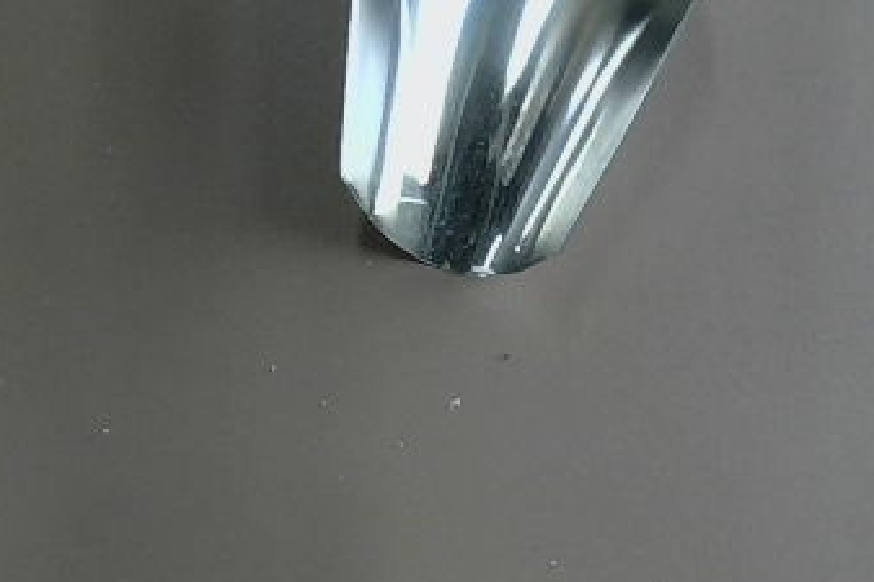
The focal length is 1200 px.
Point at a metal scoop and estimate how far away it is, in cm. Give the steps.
Position in the image: (513, 50)
Endpoints: (344, 51), (659, 69)
Size in pixels = sqrt((659 - 344)**2 + (69 - 51)**2) = 316 px
Real size ~ 8.8 cm
Depth = focal length * real size / size in pixels = 1200 * 8.8 / 316 = 33.4 cm
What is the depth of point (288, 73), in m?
0.364
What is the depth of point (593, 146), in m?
0.338
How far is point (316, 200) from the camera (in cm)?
36.3
